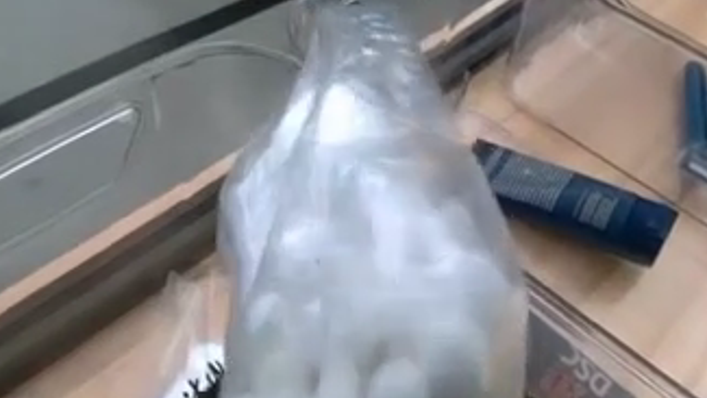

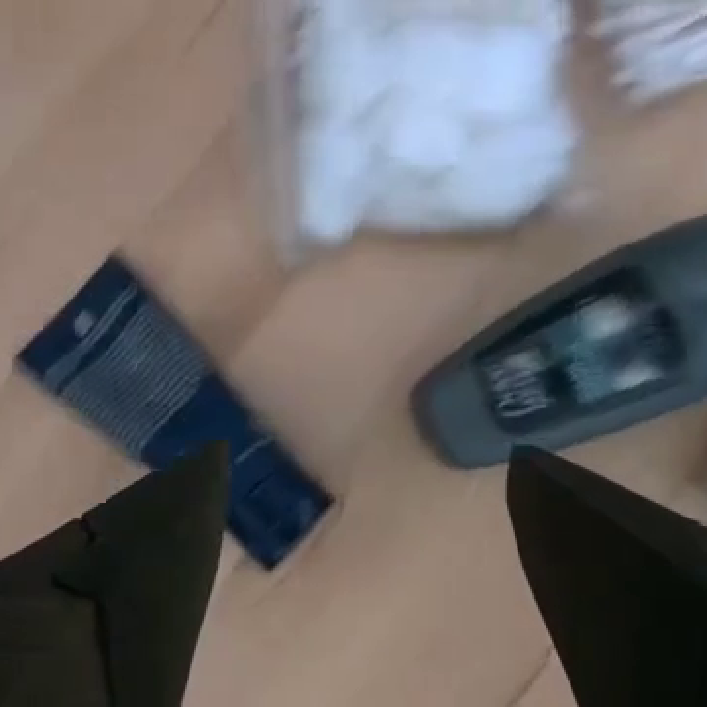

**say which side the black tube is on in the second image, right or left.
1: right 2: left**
2: left

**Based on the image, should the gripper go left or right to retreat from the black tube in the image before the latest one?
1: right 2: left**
2: left

